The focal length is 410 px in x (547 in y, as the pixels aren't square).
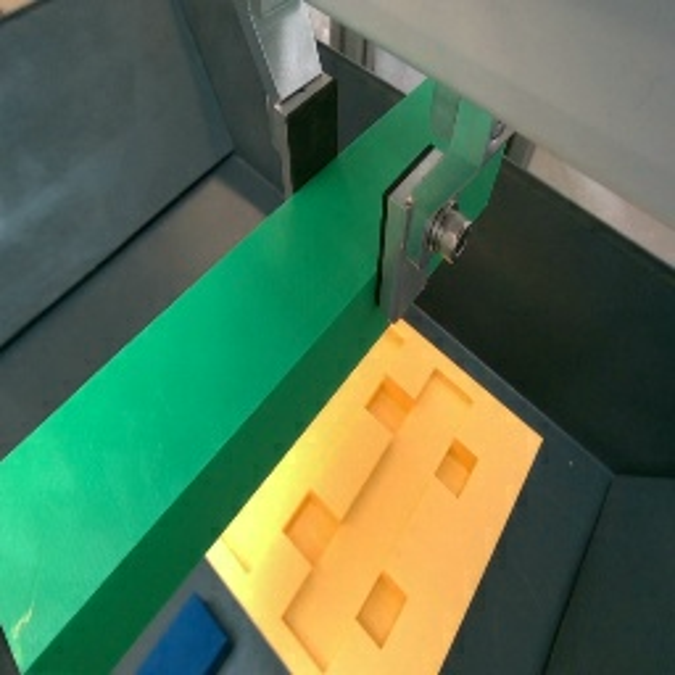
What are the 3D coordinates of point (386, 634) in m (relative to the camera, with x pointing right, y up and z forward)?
(0.042, -0.165, 0.302)

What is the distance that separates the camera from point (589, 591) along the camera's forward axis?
1.088ft

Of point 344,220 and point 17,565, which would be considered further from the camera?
point 344,220

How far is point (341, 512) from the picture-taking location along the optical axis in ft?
1.042

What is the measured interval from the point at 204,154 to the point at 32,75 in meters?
0.190

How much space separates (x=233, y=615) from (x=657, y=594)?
1.063ft

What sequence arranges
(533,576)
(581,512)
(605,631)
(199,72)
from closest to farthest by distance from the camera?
(605,631)
(533,576)
(581,512)
(199,72)

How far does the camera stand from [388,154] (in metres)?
0.149

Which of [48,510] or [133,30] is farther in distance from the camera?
[133,30]

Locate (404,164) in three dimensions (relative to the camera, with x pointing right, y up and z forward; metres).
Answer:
(0.027, 0.046, 0.147)

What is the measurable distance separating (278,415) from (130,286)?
1.399 ft

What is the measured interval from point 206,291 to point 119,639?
7.0 cm

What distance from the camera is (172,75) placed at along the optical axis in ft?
1.721

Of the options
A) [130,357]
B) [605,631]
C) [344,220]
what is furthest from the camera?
[605,631]

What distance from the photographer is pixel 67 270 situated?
18.25 inches

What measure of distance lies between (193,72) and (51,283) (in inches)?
10.54

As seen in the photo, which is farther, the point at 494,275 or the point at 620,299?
the point at 494,275

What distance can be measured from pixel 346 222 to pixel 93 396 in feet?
0.268

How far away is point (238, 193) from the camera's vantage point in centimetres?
54.3

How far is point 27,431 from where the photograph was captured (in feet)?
1.307

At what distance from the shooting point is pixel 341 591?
0.303 meters

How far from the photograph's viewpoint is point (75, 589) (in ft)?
0.274

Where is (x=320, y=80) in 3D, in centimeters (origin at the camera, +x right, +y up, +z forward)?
(-0.3, 6.2, 13.1)
